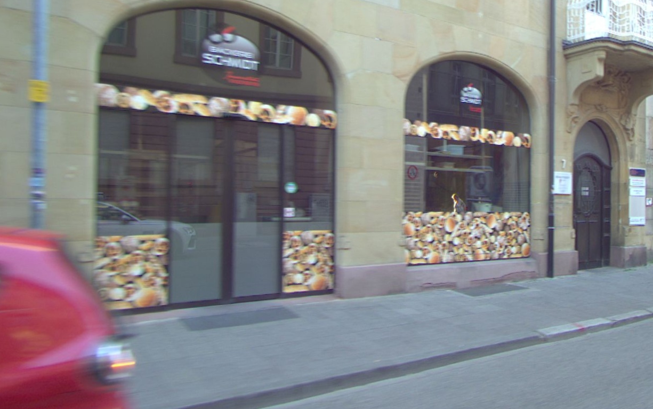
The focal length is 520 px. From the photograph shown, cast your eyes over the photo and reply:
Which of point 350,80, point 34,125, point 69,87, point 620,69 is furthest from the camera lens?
point 620,69

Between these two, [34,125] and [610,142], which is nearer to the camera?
[34,125]

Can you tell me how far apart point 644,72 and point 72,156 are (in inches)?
405

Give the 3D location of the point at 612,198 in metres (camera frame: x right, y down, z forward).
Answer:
(6.16, -0.11, 10.61)

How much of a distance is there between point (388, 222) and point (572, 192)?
490 cm

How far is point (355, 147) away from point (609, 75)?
641 centimetres

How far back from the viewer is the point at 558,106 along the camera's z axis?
9.54 m

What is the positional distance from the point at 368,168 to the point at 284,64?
11.1ft

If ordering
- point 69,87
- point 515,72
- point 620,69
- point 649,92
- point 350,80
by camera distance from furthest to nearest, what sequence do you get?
point 649,92 > point 620,69 > point 515,72 > point 350,80 > point 69,87

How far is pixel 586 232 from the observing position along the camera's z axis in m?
10.4

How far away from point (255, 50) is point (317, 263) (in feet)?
9.40

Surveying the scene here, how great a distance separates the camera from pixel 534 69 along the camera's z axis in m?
9.15

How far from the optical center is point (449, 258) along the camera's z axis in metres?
8.51

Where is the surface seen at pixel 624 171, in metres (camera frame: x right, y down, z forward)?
(6.38, -0.67, 10.52)

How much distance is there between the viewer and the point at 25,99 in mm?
5692

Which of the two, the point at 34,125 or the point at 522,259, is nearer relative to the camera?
the point at 34,125

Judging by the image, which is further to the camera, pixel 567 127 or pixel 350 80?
pixel 567 127

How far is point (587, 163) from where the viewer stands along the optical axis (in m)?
10.4

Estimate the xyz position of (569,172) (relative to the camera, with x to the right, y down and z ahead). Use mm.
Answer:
(4962, -611, 10161)

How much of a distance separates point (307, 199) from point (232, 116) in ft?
42.8

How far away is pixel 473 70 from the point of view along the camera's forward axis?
9.87 metres

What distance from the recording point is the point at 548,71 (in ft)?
30.2

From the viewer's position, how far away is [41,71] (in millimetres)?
5740
